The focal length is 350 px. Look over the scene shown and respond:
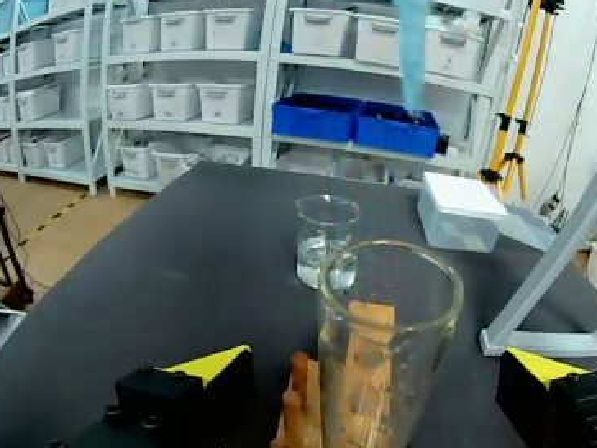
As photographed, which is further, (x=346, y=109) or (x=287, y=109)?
(x=346, y=109)

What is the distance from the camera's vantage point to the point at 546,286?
230 millimetres

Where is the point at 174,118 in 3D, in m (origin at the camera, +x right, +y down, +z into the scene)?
(-0.769, -0.616, 1.932)

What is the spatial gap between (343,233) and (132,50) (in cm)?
217.9

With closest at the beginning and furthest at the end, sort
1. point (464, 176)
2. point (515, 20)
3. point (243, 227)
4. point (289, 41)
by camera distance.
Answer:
point (243, 227) < point (515, 20) < point (289, 41) < point (464, 176)

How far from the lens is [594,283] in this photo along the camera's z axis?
151.9 cm

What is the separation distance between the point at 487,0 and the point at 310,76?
3.941 feet

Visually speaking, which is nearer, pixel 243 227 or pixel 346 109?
pixel 243 227

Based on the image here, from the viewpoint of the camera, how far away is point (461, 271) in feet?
1.30

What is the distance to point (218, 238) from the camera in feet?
1.46

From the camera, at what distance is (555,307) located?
1.083 ft

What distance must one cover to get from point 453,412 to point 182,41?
2.09m

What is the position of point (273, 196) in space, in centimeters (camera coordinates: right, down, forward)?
(-4.2, -4.6, 56.9)

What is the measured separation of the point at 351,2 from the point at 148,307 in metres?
2.05

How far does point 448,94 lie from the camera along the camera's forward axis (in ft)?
6.36

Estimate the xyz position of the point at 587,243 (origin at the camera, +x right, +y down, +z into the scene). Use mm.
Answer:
(2114, 141, 1900)

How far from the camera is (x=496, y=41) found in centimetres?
154.3

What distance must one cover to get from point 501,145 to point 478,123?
507 mm

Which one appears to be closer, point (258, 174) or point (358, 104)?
point (258, 174)

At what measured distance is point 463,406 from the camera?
0.23m

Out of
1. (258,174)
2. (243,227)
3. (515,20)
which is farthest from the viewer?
(515,20)

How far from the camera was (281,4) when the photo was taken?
149.1cm

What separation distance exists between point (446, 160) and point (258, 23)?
4.194 feet
